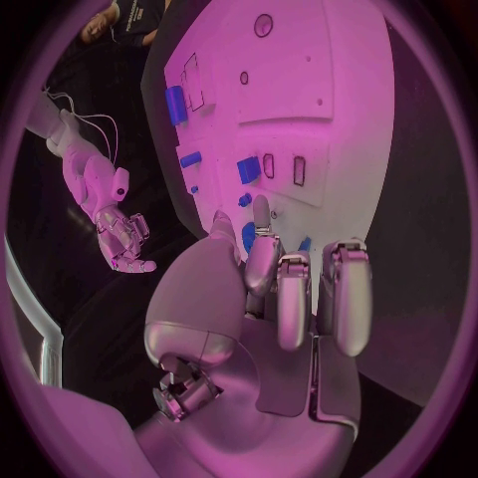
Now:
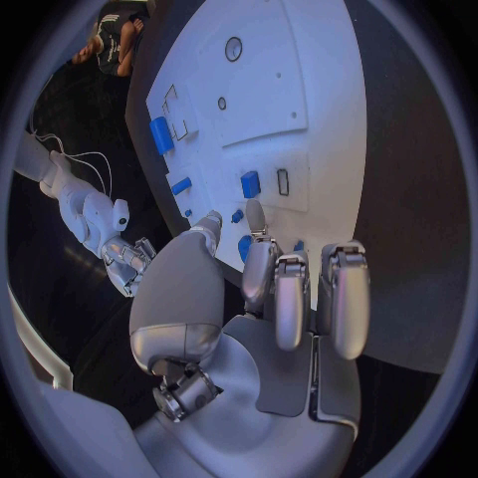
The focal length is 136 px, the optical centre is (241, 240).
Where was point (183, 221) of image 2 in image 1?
[188, 198]
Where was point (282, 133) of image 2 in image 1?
[304, 119]
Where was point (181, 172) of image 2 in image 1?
[192, 145]
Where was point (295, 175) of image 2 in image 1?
[313, 166]
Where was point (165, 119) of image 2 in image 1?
[182, 89]
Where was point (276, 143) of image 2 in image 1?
[297, 129]
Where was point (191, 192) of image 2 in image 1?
[200, 168]
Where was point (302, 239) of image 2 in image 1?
[310, 236]
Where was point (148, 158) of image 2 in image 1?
[160, 129]
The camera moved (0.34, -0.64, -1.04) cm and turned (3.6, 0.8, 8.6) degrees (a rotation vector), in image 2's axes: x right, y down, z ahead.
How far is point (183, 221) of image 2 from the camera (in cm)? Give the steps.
Match in image 1: (188, 198)
Lens distortion: too large to triangulate
Depth by eye ≈ 41.4 cm
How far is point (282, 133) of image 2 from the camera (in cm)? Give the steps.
Match in image 1: (304, 119)
Lens distortion: too large to triangulate
Depth by eye ≈ 11.6 cm
